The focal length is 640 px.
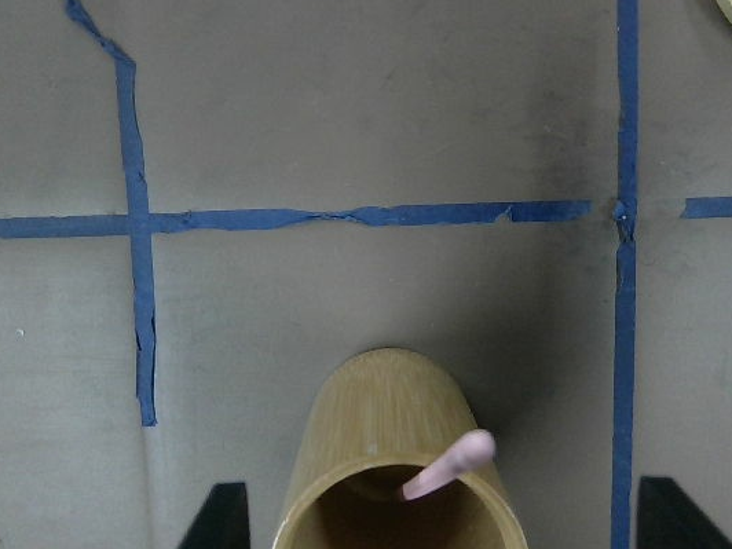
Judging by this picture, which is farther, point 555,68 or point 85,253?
point 85,253

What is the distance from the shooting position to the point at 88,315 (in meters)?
0.319

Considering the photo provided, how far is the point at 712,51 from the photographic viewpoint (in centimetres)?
29.0

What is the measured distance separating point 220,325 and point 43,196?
0.343 ft

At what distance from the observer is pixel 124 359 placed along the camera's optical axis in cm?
32.2

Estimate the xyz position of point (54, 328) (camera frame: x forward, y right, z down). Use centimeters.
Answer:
(32.1, -15.3, 2.6)

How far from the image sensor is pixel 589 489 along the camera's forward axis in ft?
1.053

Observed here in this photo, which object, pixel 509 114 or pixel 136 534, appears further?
pixel 136 534

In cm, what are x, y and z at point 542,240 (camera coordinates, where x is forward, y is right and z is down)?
(30.5, 8.6, -1.7)

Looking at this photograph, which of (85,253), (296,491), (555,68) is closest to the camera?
(296,491)

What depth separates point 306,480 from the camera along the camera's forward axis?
200 mm

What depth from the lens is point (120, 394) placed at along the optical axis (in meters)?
0.324

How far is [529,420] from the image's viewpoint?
317 millimetres

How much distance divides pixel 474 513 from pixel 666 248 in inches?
6.20

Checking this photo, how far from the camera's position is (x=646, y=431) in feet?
1.036

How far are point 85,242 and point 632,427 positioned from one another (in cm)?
28.5

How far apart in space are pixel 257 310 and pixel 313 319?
0.090ft

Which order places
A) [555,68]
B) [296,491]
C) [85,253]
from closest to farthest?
[296,491], [555,68], [85,253]

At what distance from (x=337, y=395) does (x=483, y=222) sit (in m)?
0.109

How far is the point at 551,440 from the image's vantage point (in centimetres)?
31.8

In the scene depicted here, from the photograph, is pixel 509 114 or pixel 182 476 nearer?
pixel 509 114

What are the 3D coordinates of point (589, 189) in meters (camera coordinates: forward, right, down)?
(0.301, 0.108, -0.041)

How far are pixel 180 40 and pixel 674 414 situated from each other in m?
0.302
